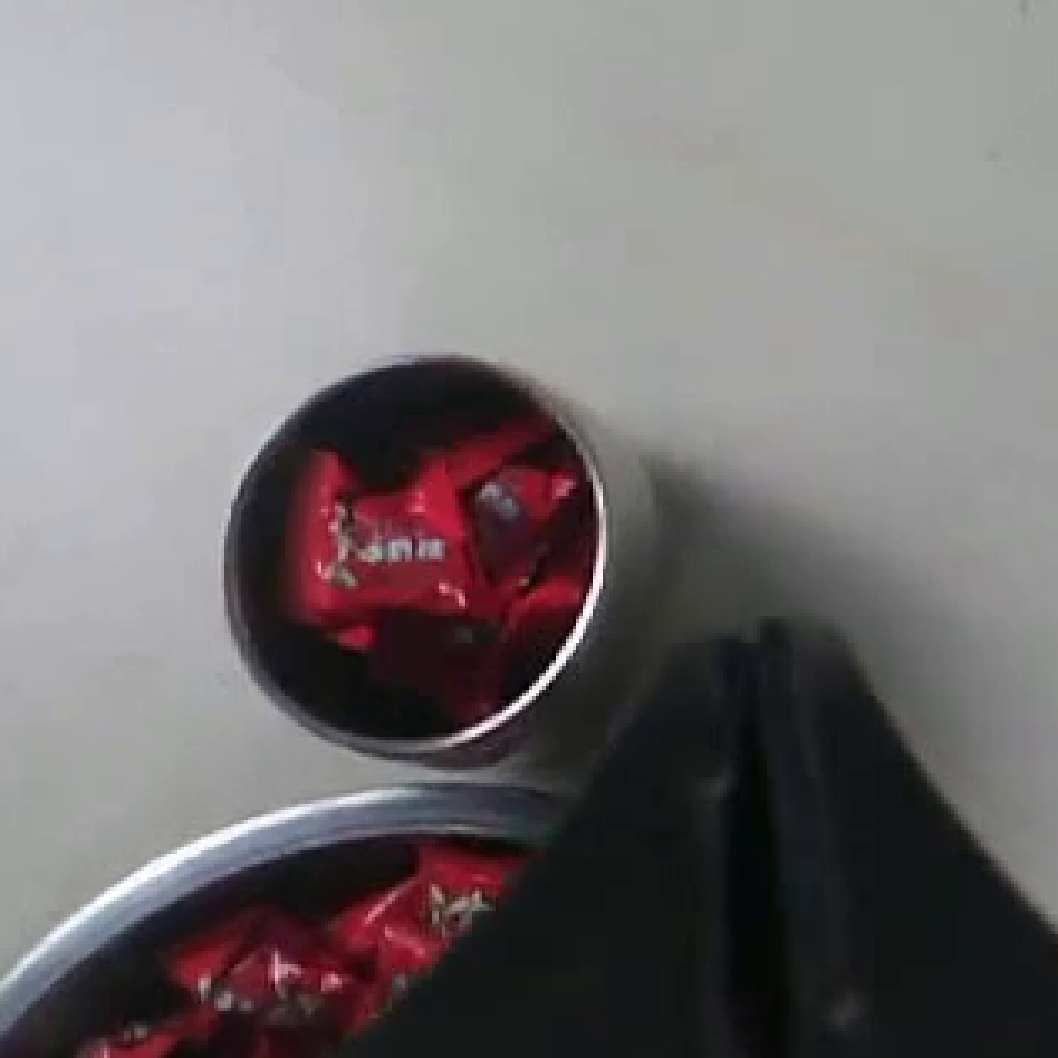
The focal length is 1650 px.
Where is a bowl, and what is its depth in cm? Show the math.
Position in the image: (323, 684)
Opposite edges: (369, 750), (507, 369)
Size in pixels = √((507 − 369)² + (750 − 369)²) = 405 px
Real size ≈ 6.7 cm
Distance = focal length × real size / size in pixels = 1650 × 6.7 / 405 = 27.3 cm
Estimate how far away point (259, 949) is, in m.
0.309
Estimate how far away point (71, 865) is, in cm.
34.7
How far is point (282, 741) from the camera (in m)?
0.348
